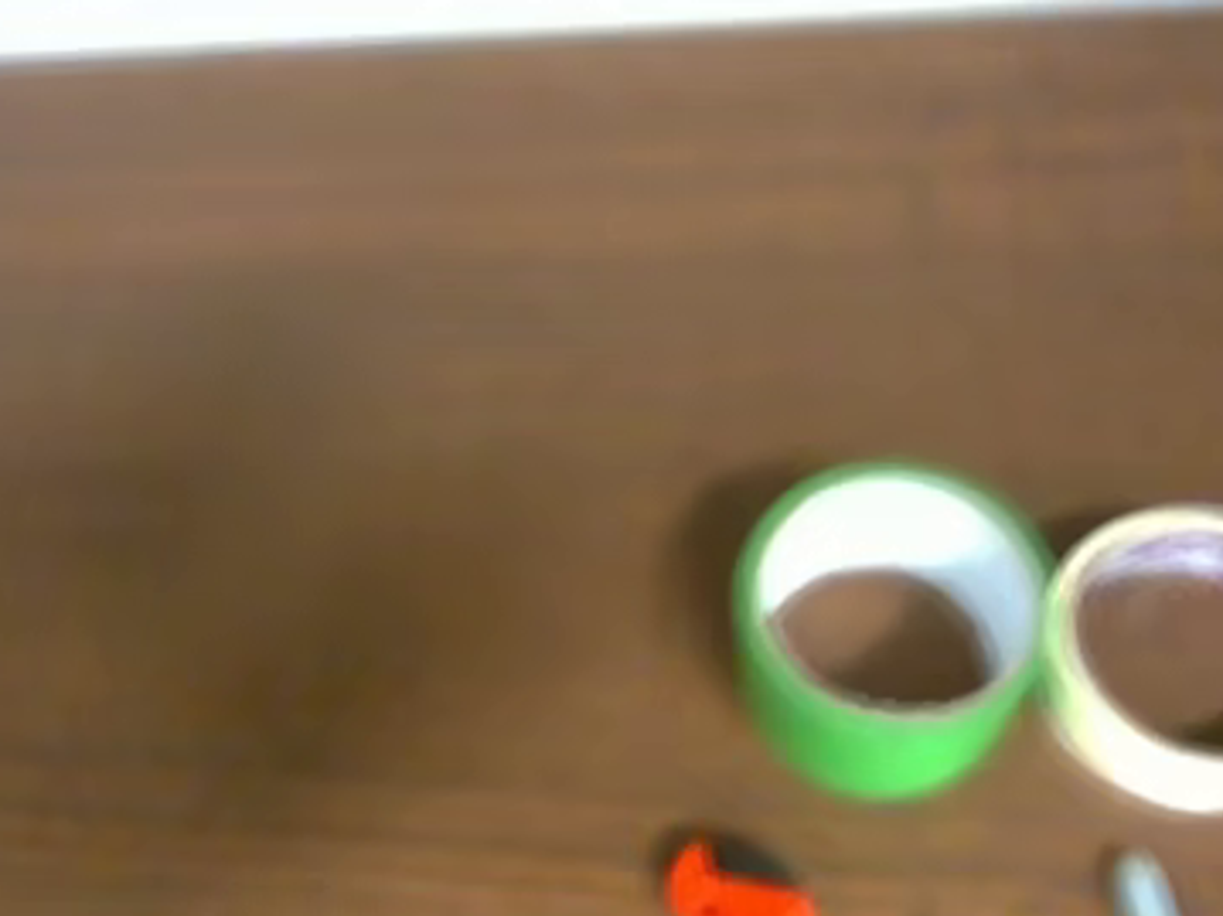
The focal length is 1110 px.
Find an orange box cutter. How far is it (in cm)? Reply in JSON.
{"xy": [740, 904], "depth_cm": 31.3}
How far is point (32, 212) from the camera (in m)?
0.506
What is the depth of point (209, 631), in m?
0.389
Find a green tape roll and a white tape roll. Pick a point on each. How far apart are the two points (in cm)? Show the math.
Green tape roll: at (884, 515), depth ≈ 35.1 cm
White tape roll: at (1173, 543), depth ≈ 35.6 cm
Offset in the image plane ≈ 9.5 cm
Depth offset = 35.6 − 35.1 = 0.5 cm
Total distance = √(offset in the image plane² + depth offset²) = √(9.5² + 0.5²) = 9.5 cm
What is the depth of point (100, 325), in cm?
46.7
